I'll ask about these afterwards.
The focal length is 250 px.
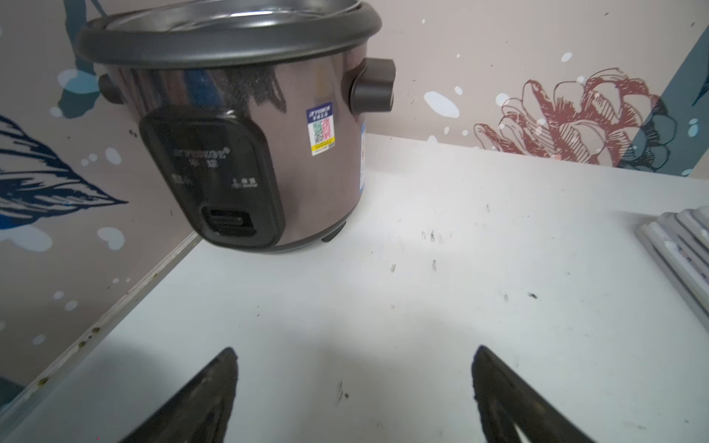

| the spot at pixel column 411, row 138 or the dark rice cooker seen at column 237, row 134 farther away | the spot at pixel column 411, row 138 |
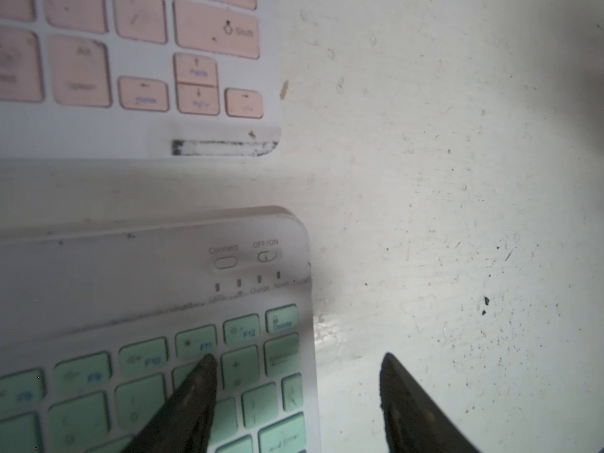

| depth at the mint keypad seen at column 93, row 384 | 7.3 centimetres |
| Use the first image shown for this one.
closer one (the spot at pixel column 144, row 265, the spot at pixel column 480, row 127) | the spot at pixel column 144, row 265 |
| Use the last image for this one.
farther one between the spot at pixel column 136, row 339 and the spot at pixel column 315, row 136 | the spot at pixel column 315, row 136 |
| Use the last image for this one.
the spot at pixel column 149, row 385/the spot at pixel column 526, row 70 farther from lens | the spot at pixel column 526, row 70 |
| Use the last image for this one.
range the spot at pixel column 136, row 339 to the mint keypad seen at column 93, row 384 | 1.5 centimetres |
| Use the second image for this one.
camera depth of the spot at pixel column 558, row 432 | 22.9 centimetres |
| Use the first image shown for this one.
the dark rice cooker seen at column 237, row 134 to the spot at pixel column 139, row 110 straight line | 5.4 centimetres |
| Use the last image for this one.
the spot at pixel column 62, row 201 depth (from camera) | 7.7 centimetres |
